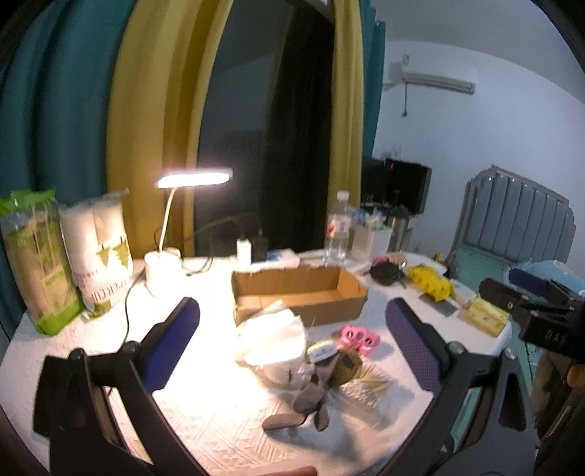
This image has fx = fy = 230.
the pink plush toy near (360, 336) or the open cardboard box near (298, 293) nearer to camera the pink plush toy
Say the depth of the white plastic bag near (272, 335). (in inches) around 12.1 in
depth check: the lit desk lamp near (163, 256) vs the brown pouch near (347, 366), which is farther the lit desk lamp
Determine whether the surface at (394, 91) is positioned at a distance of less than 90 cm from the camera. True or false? false
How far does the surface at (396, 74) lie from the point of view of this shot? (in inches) around 68.3 in
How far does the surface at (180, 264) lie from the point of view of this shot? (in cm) around 48.2 cm
